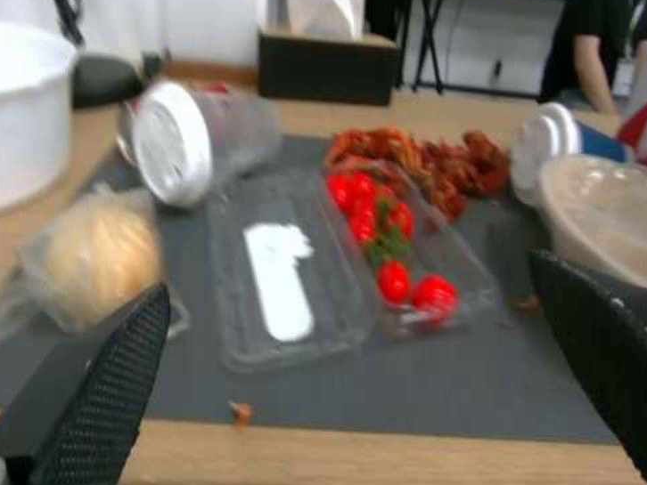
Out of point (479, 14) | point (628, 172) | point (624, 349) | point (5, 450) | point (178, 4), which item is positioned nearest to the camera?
point (5, 450)

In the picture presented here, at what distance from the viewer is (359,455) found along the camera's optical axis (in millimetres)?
262

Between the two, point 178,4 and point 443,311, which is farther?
point 178,4

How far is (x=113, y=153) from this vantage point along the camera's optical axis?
50.8 centimetres

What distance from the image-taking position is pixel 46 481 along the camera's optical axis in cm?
6.6

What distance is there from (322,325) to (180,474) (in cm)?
12.8

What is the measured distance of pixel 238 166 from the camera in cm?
45.8

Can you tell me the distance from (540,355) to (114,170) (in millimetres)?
443

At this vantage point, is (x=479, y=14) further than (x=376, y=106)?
Yes

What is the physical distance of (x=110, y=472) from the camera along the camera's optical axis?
0.280 feet

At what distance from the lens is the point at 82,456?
76mm

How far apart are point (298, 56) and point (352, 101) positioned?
109 mm

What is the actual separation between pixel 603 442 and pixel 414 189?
226 mm

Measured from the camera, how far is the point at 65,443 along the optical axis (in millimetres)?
71

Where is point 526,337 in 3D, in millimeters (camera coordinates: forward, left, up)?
(368, -168, -60)

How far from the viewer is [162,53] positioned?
2.506 feet

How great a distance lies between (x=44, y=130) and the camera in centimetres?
40.0

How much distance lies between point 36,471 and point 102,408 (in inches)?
0.72

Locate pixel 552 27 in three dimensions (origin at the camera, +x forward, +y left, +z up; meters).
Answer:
(2.931, -1.510, 1.071)

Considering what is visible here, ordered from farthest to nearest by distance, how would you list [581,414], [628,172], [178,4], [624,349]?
[178,4]
[628,172]
[581,414]
[624,349]

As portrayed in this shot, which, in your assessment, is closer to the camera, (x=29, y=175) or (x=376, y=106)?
(x=29, y=175)

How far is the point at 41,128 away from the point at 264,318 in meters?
0.261

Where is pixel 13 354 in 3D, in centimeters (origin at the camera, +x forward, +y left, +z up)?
(27.6, 20.2, -5.5)
